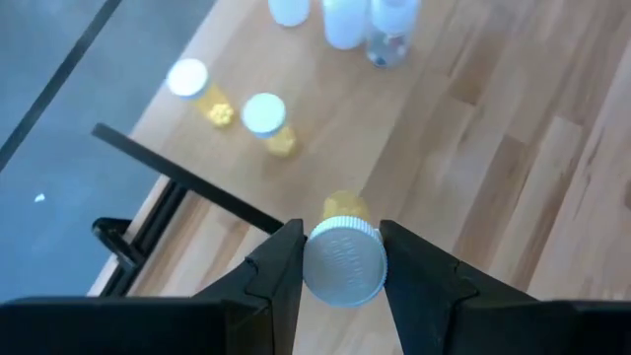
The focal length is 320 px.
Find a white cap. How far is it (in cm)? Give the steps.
Pixel: (345, 261)
Edge pixels: (345, 216), (345, 306)
Apparent size = 306 - 216 = 90 px
Actual size ≈ 2.6 cm
Distance from the camera = focal length * actual size / apparent size = 320 * 2.6 / 90 = 9.2 cm
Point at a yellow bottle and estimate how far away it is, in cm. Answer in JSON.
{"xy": [189, 84], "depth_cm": 20.5}
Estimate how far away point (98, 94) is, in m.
1.447
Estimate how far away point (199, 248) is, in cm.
39.2
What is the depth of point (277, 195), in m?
0.246
